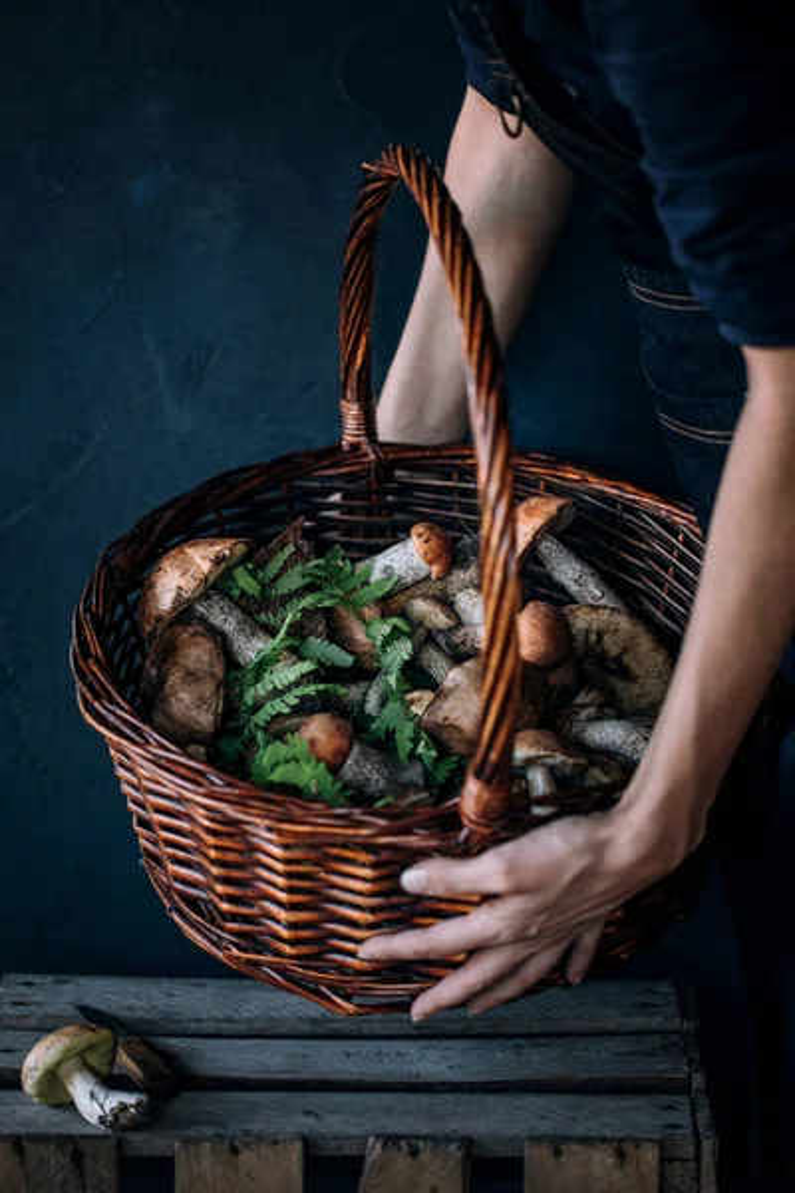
Would the boletus mushroom seen at (x=82, y=1078) make it through a 4 centimeters-wide passage? -> No
If you measured the pile of mushrooms with a tape, what would you get along its longest side? I need it in centimeters. Roughly is fine. -> 32
Need the brown mushroom cap seen at (x=468, y=706)'s length. I need it in centimeters. Roughly is fine. -> 7
Estimate, in the real 3D scene, the distance from the brown mushroom cap seen at (x=468, y=706) to the boletus mushroom seen at (x=82, y=1078). I need it in centimeters. Roughly is fine. -> 36
Tell me the actual length of the basket handle. I need it in centimeters. Roughly is fine. -> 33
